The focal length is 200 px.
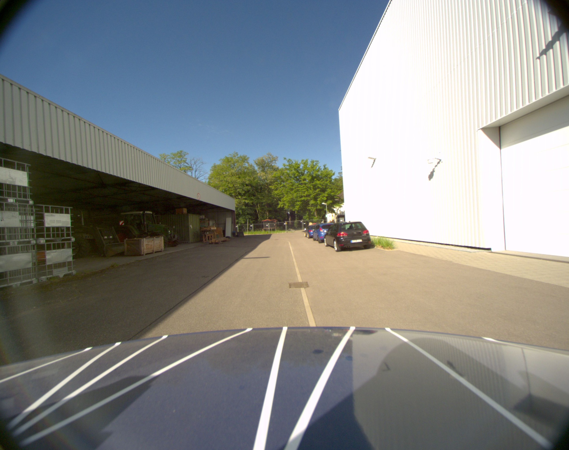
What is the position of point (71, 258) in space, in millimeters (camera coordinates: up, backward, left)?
(-1075, -6773, 7248)

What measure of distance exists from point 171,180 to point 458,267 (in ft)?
48.8

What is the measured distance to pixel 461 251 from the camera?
801 cm

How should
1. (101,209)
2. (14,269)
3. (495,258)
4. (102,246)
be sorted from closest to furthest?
(14,269) < (495,258) < (102,246) < (101,209)

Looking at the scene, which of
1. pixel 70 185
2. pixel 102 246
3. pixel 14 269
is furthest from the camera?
pixel 70 185

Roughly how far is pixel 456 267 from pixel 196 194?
55.2ft

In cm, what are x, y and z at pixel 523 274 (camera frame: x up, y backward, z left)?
(-116, -494, -589)

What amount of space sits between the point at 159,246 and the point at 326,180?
33922 millimetres

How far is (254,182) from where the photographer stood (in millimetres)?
48163

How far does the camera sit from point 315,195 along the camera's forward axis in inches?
1682

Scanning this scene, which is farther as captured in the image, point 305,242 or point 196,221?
point 196,221

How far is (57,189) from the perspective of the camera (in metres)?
14.0

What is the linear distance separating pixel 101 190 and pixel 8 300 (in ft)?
46.5

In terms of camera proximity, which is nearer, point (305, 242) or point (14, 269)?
point (14, 269)

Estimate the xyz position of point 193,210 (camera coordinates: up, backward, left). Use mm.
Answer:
(2535, -29723, 13772)

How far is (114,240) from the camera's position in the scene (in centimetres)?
1257

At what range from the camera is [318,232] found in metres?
15.1

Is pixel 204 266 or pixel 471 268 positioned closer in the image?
pixel 471 268

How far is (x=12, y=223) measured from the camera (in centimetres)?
533

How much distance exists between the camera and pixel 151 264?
30.7 feet

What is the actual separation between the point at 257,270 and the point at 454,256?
740 cm

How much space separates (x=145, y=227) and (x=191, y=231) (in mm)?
4861

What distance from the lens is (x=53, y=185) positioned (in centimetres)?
1320
